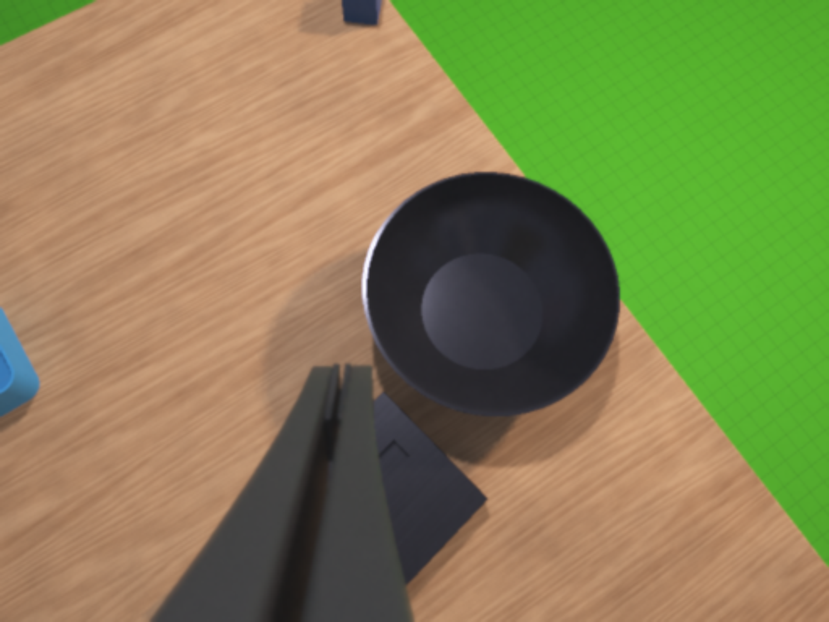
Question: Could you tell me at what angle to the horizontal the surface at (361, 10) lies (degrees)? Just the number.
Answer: 90

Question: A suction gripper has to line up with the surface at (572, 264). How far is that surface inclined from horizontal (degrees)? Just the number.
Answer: 49

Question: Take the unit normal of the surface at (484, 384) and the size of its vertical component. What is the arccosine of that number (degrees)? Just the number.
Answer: 40

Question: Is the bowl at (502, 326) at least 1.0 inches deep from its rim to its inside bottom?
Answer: yes

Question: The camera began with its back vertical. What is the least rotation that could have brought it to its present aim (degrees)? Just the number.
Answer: 73

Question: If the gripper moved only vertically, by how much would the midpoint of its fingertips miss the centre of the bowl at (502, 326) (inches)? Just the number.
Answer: 4.8

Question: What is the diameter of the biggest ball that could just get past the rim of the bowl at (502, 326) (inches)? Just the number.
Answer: 5.7

